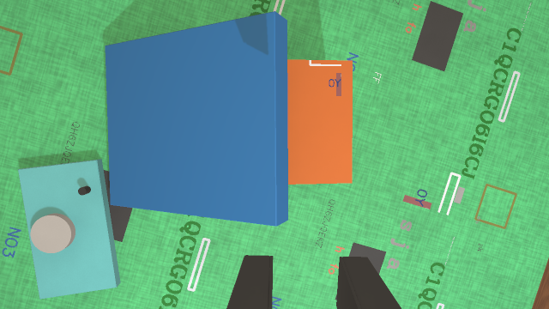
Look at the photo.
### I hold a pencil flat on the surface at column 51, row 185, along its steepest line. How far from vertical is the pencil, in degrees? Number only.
90

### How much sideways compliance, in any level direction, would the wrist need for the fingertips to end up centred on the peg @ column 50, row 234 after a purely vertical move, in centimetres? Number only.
16

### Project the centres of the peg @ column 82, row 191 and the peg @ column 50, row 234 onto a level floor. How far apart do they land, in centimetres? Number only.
4

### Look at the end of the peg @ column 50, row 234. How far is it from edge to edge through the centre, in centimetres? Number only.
3

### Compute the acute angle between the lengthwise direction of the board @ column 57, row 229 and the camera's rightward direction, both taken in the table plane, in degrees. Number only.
83

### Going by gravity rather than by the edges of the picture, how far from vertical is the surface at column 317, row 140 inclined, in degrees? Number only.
90

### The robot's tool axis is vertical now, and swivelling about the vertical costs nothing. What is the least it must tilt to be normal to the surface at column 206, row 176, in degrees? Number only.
32

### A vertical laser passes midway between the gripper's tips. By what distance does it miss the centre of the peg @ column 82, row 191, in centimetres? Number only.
14

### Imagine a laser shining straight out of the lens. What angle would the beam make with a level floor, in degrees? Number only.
84

